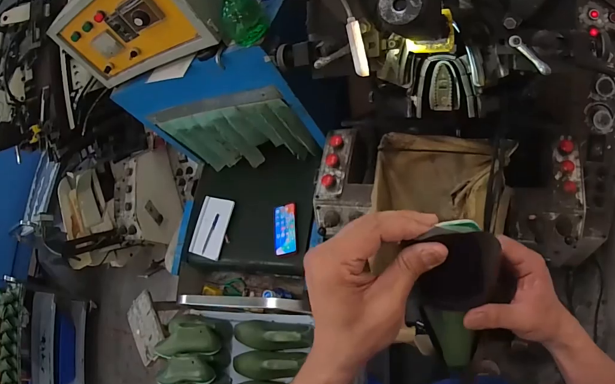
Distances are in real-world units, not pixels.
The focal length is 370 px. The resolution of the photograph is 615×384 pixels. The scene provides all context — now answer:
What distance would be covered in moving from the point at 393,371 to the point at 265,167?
917 millimetres

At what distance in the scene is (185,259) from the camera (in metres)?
1.295

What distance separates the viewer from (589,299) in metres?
1.183

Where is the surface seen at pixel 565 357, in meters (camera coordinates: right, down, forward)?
(0.266, 0.175, 0.290)

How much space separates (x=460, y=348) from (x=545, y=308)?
0.314 ft

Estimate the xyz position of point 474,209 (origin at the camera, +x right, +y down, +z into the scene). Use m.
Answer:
(0.345, 0.032, 0.711)

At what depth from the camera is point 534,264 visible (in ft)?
1.012

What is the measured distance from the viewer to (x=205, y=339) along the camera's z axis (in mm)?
930

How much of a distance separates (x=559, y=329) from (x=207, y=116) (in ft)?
3.371

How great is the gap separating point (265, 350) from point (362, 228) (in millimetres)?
771

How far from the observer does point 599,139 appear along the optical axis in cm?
82.9

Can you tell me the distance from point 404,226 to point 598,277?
155.5cm

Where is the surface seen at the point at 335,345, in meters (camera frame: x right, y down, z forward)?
(0.018, 0.116, 0.266)

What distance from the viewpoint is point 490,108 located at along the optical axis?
61.6 centimetres

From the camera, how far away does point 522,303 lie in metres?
0.292

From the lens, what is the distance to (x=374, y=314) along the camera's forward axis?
25.5cm

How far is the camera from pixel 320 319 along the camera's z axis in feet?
0.891

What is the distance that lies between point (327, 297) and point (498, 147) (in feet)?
1.861
